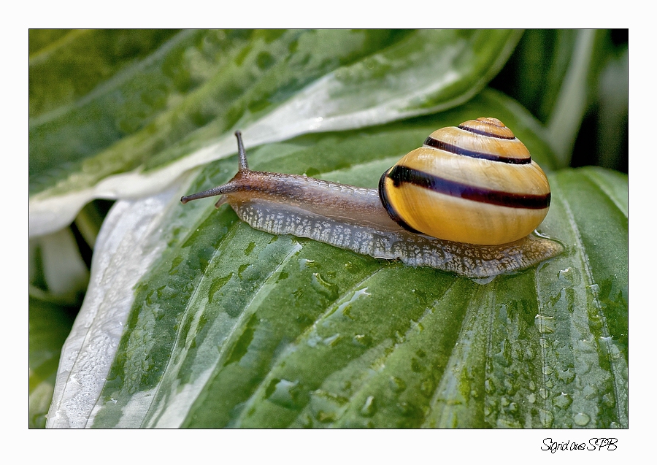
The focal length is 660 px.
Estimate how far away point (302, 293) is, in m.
0.07
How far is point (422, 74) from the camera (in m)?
0.10
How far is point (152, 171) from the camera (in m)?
0.10
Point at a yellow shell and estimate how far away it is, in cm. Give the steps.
Position in the image: (468, 186)
Edge pixels: (379, 186), (548, 186)
Size in the image = 548 - 379 = 169 px
Real size ~ 2.1 cm
Distance = focal length * real size / size in the image = 660 * 2.1 / 169 = 8.2 cm
